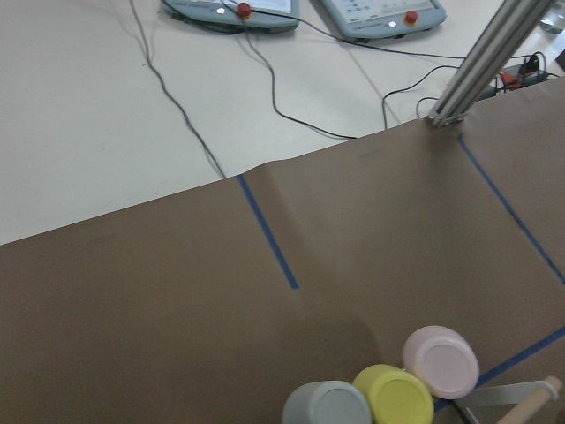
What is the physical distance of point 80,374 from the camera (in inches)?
18.63

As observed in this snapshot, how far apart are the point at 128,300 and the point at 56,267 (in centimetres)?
10.2

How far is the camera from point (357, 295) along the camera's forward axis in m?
0.57

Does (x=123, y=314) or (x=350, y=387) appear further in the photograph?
(x=123, y=314)

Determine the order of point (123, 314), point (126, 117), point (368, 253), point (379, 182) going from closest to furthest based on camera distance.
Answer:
point (123, 314), point (368, 253), point (379, 182), point (126, 117)

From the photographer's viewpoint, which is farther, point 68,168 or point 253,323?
point 68,168

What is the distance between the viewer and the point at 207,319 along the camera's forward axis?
1.719 ft

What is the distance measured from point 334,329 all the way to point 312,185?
0.22 metres

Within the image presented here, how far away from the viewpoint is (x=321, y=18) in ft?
3.21

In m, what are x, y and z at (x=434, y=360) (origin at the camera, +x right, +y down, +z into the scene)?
(0.149, 0.144, 0.404)

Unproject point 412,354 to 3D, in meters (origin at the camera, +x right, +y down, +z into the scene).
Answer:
(0.131, 0.141, 0.414)

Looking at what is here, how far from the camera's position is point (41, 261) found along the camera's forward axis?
1.715 feet

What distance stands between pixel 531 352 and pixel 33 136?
86.2cm

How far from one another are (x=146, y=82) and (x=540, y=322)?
797mm

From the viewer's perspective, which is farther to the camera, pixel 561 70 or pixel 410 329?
pixel 561 70

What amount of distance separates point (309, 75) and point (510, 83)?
448mm

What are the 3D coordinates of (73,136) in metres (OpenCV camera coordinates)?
(-0.371, -0.138, 0.727)

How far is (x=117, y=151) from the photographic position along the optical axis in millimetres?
726

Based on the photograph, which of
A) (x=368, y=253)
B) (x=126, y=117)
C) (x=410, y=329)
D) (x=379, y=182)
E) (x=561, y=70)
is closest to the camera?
(x=410, y=329)

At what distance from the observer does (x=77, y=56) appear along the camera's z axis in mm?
812

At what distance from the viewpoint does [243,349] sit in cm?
51.4

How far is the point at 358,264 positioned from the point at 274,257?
0.12m

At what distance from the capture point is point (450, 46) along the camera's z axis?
1012mm
